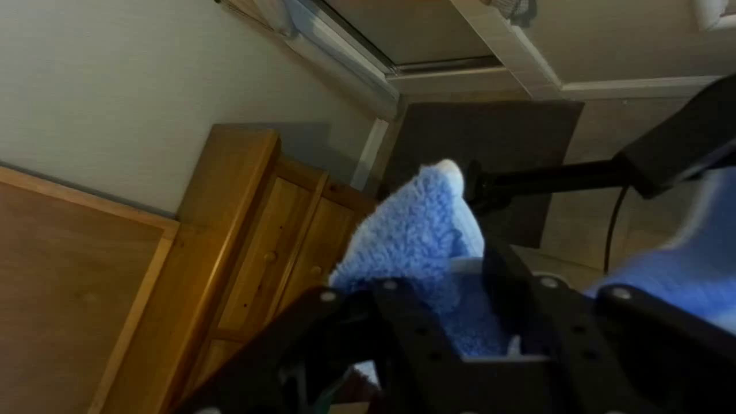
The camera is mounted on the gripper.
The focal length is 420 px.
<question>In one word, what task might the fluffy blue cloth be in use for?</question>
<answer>Cleaning</answer>
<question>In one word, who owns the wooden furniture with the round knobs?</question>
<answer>Unknown</answer>
<question>What is the distance between the camera and the wooden dresser at (259, 287)? Answer in a sentence.</question>
<answer>It's about 143 cm away.</answer>
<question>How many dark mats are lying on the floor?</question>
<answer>There is one dark mat on the floor.</answer>
<question>Between the black bar at (552, 181) and the surface at (118, 65), what's closest to the camera? Tell me briefly.</question>
<answer>The black bar at (552, 181), by the look of it.</answer>
